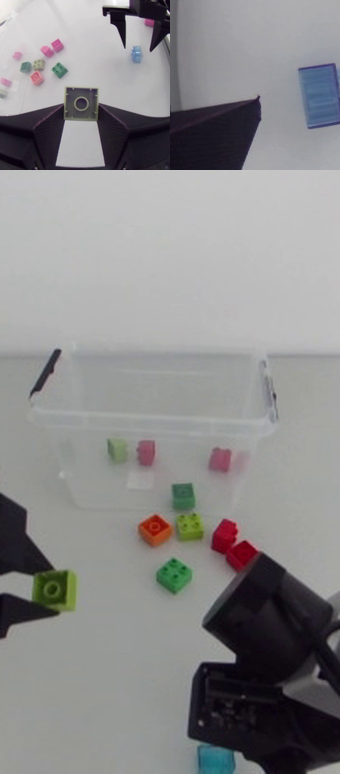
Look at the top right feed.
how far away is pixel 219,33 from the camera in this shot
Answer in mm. 160
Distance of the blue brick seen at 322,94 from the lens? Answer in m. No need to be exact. 0.11
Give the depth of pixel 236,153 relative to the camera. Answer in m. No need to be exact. 0.09
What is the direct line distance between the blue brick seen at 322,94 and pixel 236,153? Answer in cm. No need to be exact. 5
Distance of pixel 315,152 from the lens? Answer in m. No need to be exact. 0.14
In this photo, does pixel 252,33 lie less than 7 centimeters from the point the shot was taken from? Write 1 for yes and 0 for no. 0
